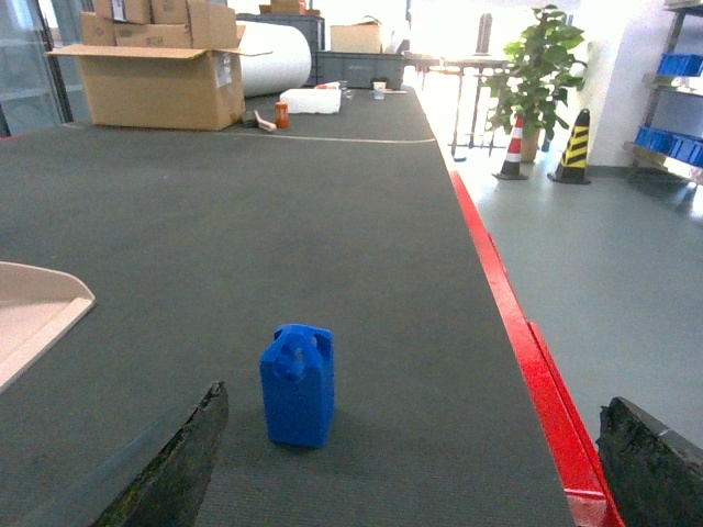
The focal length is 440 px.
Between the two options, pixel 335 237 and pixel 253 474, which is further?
pixel 335 237

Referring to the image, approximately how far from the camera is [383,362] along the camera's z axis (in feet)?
1.42

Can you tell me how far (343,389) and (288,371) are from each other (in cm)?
10.4

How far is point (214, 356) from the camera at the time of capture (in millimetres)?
437

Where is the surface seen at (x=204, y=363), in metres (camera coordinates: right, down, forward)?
(-0.151, 0.089, 0.426)

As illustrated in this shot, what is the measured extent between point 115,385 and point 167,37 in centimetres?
132.1

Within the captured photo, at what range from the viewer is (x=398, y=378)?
0.41 m

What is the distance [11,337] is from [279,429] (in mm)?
326

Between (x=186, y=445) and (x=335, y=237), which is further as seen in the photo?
(x=335, y=237)

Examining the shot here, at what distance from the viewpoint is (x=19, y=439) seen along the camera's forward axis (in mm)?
340

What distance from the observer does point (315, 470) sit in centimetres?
32.1

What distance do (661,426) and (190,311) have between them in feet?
1.62

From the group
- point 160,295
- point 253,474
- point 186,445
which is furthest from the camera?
point 160,295

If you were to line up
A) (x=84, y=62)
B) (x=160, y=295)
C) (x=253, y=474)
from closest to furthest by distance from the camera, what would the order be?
(x=253, y=474) → (x=160, y=295) → (x=84, y=62)

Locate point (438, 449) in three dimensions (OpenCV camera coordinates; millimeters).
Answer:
(61, 138, 340)

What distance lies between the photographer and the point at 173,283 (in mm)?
568

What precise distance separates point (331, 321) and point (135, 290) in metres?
0.26

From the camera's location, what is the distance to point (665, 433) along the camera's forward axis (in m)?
0.08

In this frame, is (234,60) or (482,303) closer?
(482,303)

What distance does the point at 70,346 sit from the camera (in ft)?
1.46

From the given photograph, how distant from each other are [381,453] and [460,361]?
141 mm

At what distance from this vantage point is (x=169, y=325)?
1.583 ft

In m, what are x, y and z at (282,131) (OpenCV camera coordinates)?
(-0.263, -0.481, 1.486)
